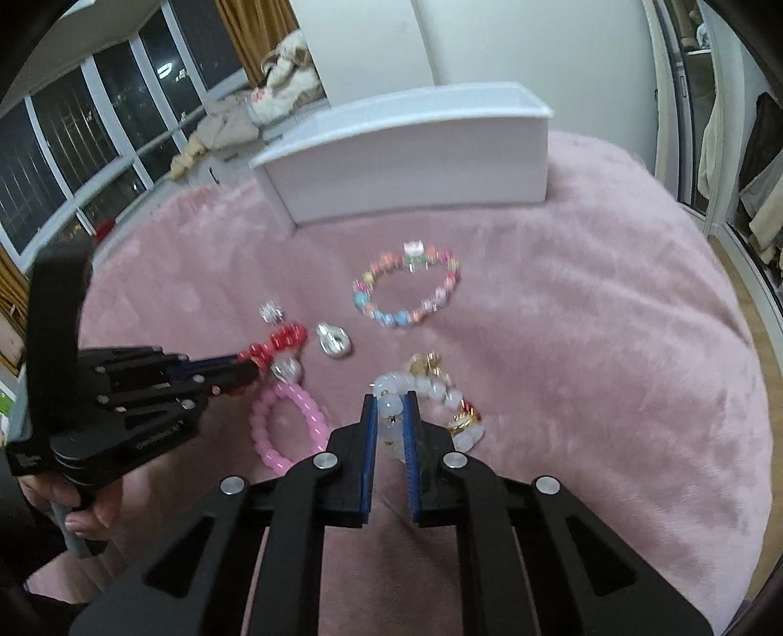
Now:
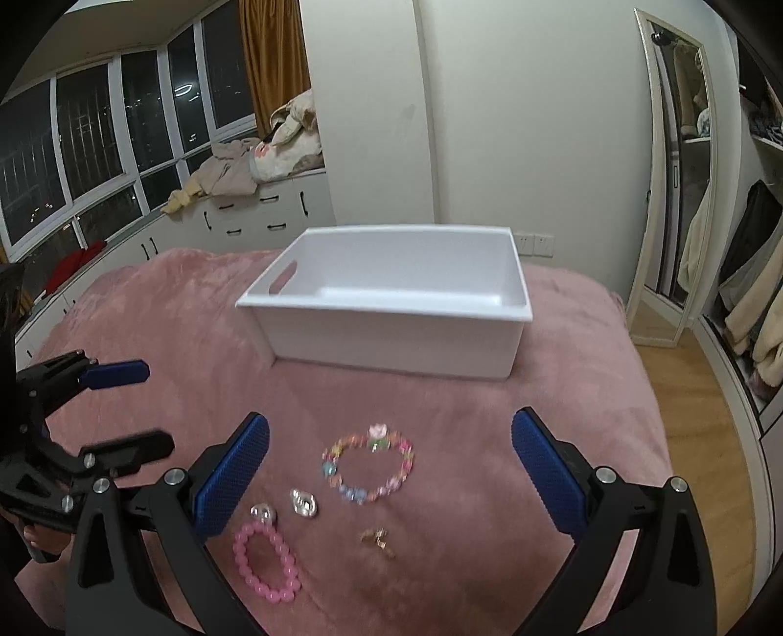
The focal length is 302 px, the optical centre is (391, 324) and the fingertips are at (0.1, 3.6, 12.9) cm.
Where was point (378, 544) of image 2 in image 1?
[430, 372]
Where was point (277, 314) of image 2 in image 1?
[293, 169]
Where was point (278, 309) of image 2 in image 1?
[293, 157]
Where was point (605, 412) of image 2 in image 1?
[654, 218]
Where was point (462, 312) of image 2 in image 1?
[482, 114]
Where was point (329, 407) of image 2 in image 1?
[357, 245]
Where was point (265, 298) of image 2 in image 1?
[280, 152]
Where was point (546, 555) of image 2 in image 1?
[640, 348]
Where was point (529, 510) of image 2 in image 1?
[606, 304]
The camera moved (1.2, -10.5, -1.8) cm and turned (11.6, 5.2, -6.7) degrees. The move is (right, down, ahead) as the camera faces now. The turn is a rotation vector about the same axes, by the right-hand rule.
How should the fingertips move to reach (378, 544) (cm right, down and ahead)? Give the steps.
Same point in image 1: (430, 372)
Lens distortion: too large to triangulate
Estimated depth ≈ 18.7 cm
Right of the camera ≈ -1.0 cm
Down from the camera ≈ 17.0 cm
Offset = (right, down, depth) - fingertips = (-1.0, 17.0, 18.7) - (0.1, 3.6, 12.9) = (-1.1, 13.4, 5.8) cm
Between the fingers? no
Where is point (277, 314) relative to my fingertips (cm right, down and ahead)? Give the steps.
Same point in image 1: (293, 169)
Lens distortion: too large to triangulate
Estimated depth ≈ 29.7 cm
Right of the camera ≈ -11.8 cm
Down from the camera ≈ -1.0 cm
Offset = (right, down, depth) - fingertips = (-11.8, -1.0, 29.7) - (0.1, 3.6, 12.9) = (-11.9, -4.6, 16.8) cm
Between the fingers? no
